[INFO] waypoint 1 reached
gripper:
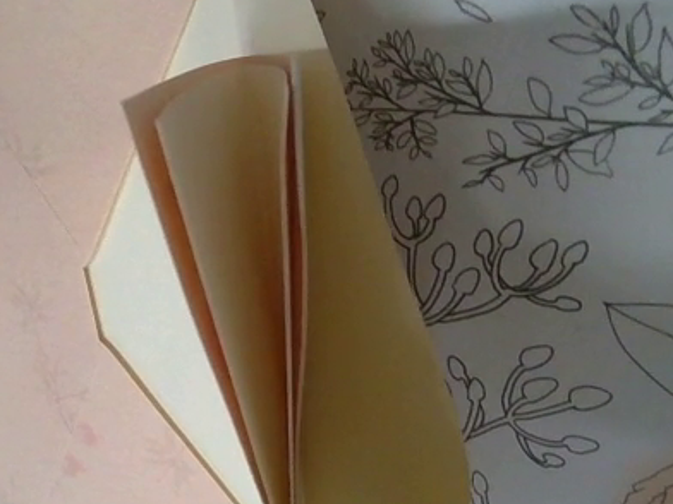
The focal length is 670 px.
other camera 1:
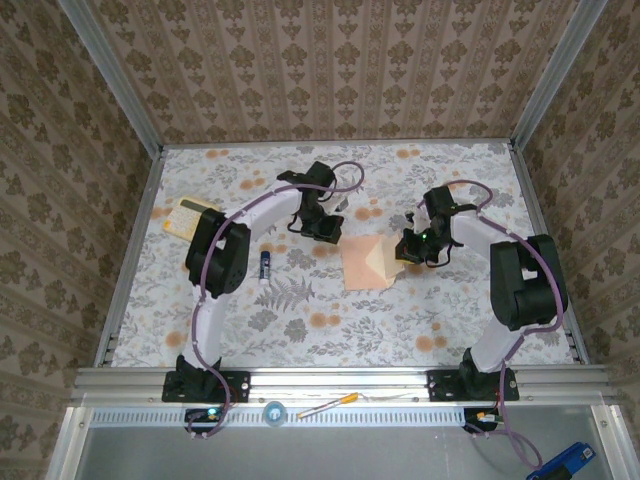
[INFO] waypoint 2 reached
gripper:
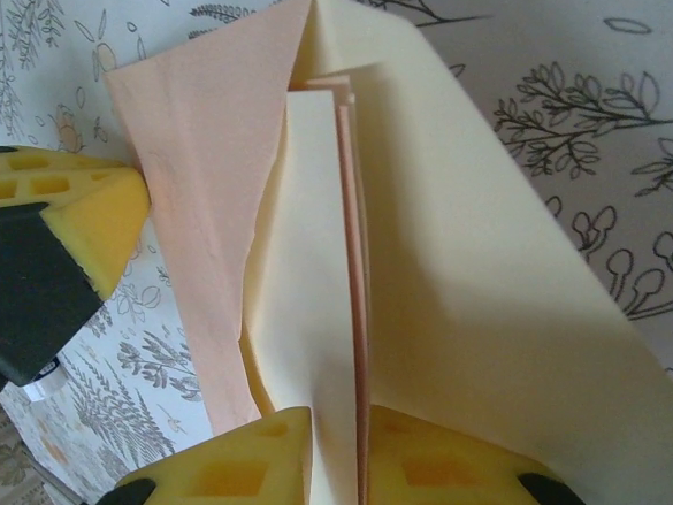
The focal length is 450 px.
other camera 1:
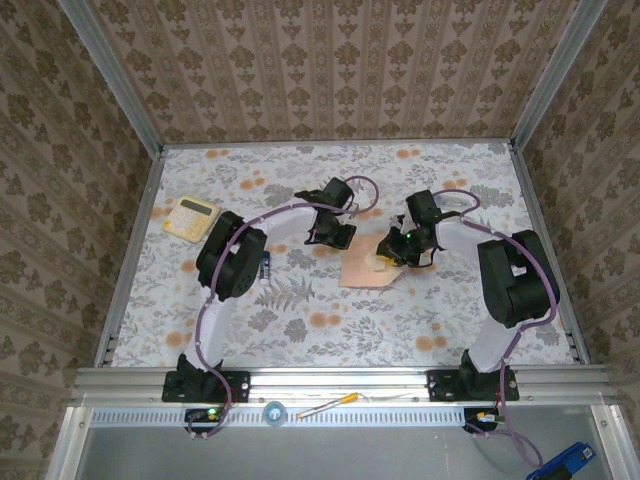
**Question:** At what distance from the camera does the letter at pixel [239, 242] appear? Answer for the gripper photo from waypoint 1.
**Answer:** 3.4 inches

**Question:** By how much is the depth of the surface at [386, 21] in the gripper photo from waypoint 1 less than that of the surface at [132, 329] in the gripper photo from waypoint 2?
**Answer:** 4.2 inches

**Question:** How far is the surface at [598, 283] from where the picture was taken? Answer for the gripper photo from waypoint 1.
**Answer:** 3.8 inches

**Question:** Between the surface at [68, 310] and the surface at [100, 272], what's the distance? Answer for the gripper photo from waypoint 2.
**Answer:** 0.5 inches

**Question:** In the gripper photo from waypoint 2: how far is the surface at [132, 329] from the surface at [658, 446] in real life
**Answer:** 7.9 inches

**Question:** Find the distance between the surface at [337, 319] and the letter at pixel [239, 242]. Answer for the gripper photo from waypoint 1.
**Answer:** 1.3 inches

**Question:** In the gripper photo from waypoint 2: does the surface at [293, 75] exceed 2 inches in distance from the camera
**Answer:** yes

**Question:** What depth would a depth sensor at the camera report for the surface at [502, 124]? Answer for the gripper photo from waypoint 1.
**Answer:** 3.8 inches

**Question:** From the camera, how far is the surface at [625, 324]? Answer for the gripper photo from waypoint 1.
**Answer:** 3.8 inches

